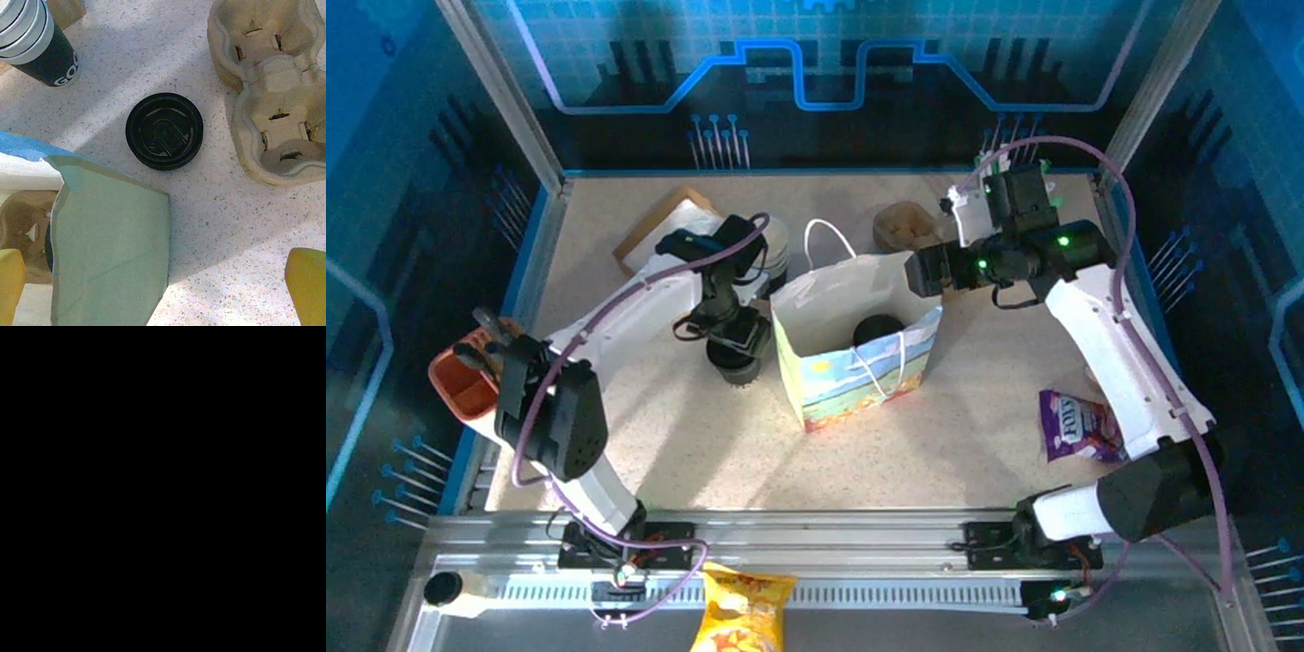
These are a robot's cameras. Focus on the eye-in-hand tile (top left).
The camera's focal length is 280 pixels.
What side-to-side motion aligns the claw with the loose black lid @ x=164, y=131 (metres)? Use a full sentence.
The side-to-side move that centers the gripper on the loose black lid @ x=164, y=131 is 0.015m right.
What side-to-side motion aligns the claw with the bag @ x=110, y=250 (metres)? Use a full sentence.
The side-to-side move that centers the gripper on the bag @ x=110, y=250 is 0.021m left.
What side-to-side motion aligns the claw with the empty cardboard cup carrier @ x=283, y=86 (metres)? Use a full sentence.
The side-to-side move that centers the gripper on the empty cardboard cup carrier @ x=283, y=86 is 0.127m right.
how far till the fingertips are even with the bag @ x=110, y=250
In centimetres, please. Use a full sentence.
Projected onto the approach axis, the distance from the fingertips to the bag @ x=110, y=250 comes to 3.5cm.
